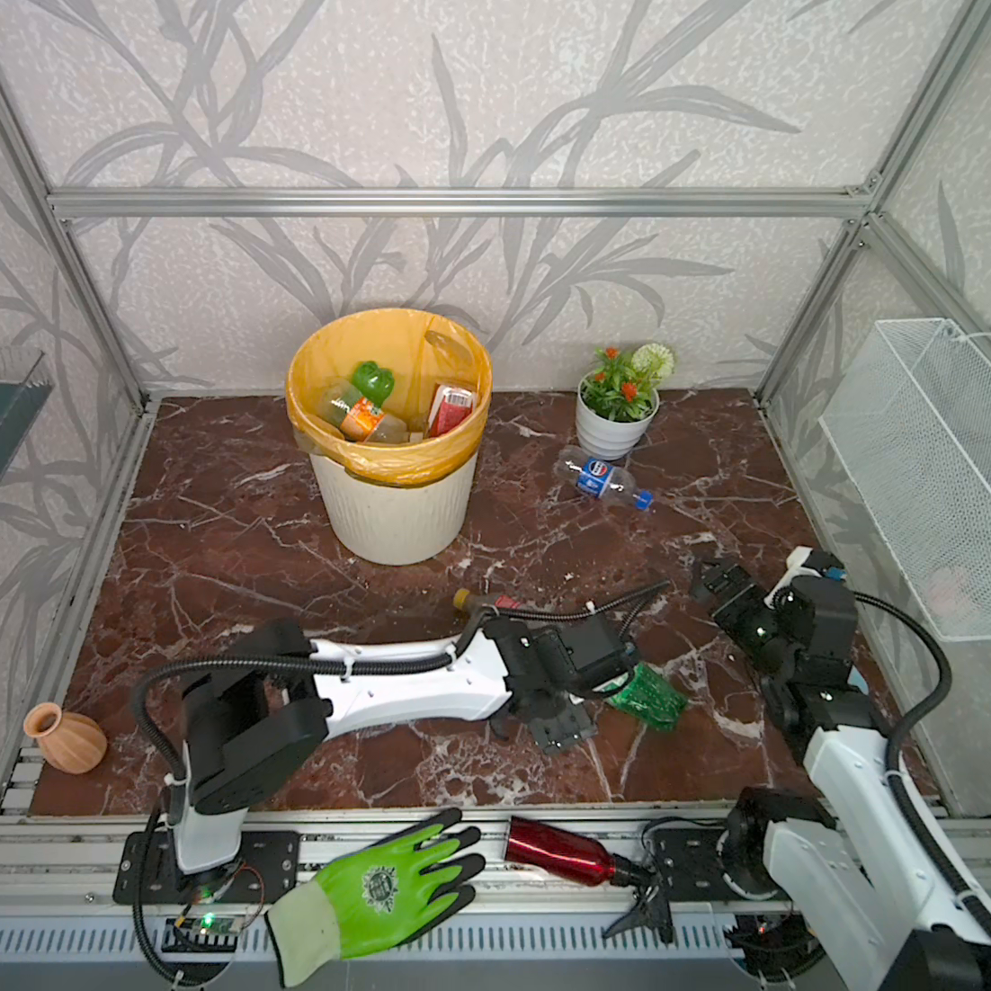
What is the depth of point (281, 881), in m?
0.737
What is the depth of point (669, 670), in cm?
90.1
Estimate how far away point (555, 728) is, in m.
0.717
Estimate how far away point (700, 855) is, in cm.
75.3
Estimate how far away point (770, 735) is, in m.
0.850
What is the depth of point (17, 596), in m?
0.926
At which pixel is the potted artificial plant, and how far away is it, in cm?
(618, 400), 103.6 cm
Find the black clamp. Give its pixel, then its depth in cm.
(651, 909), 71.0 cm
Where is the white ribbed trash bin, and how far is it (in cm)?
(377, 522), 90.4 cm
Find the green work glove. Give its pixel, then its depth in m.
(408, 876), 0.731 m
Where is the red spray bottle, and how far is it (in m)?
(535, 844), 0.728 m
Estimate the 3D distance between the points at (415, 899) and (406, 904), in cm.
1.1
